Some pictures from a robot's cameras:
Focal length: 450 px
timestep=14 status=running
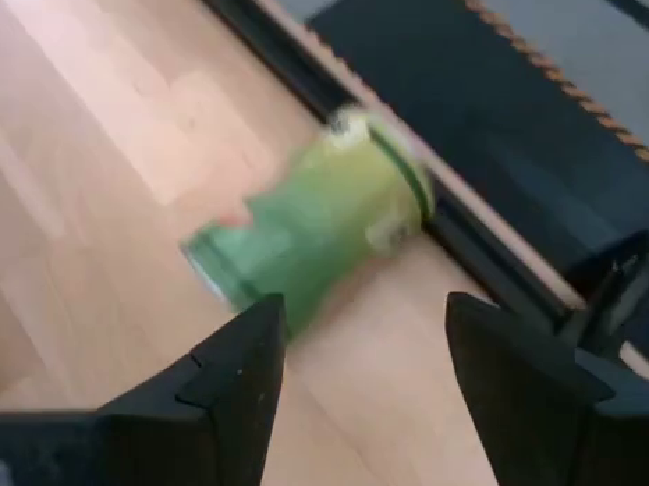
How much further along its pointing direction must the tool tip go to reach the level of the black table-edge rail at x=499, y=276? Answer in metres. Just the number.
0.099
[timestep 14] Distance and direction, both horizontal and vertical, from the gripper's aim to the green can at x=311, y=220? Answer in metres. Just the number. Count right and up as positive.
-0.018, +0.001
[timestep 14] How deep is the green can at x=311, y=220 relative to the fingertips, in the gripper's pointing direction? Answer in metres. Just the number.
0.073
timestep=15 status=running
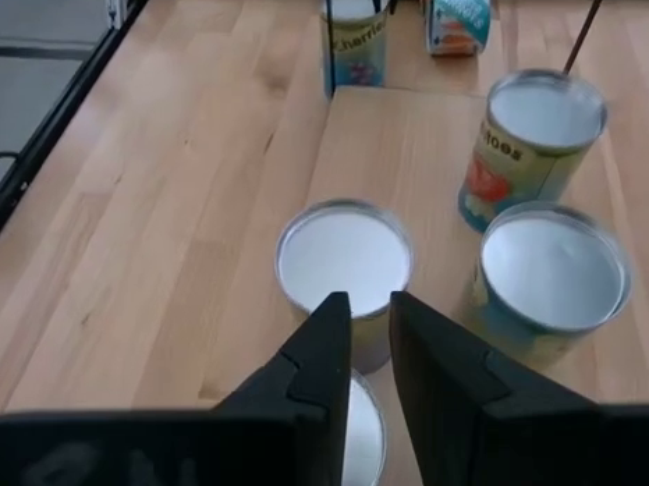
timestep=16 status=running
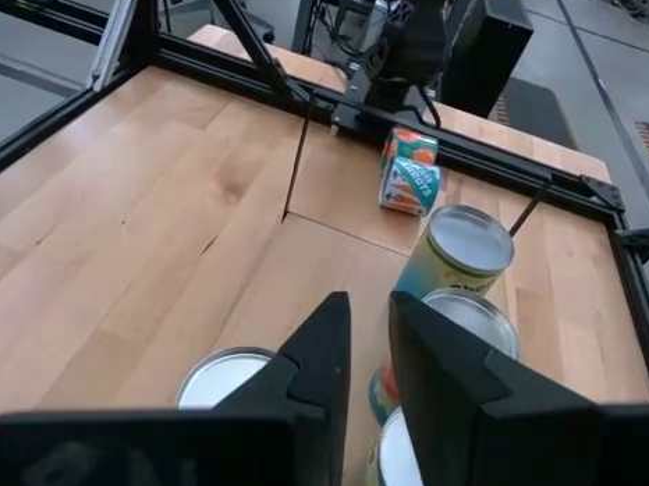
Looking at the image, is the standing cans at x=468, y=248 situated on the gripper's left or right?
right
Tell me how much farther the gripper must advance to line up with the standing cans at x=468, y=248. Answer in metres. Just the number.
0.213
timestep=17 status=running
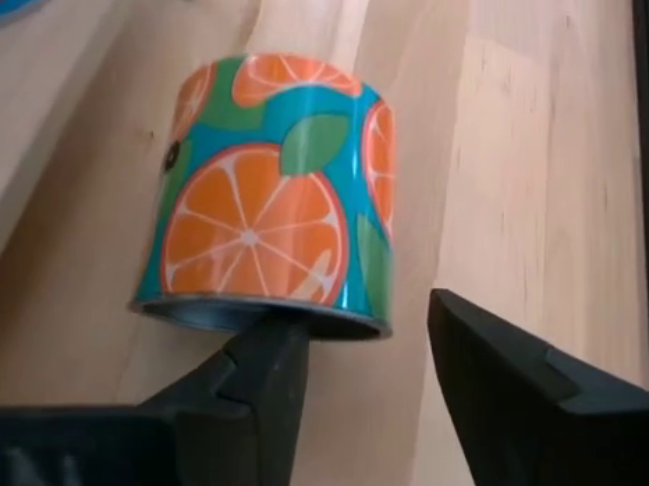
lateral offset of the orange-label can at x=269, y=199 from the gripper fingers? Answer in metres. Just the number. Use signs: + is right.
-0.023
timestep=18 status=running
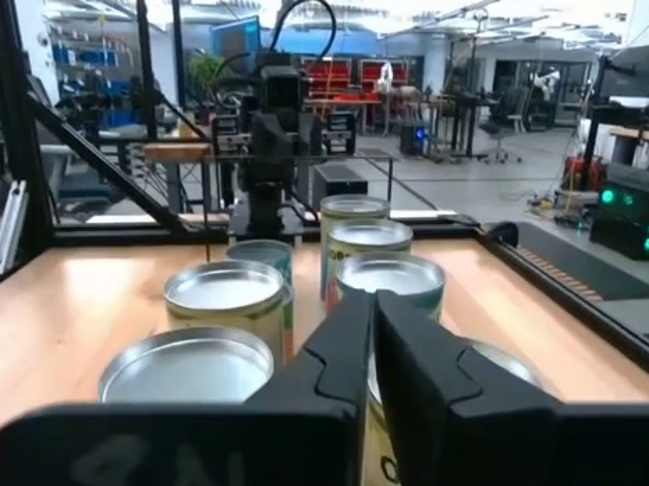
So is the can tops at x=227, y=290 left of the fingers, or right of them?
left
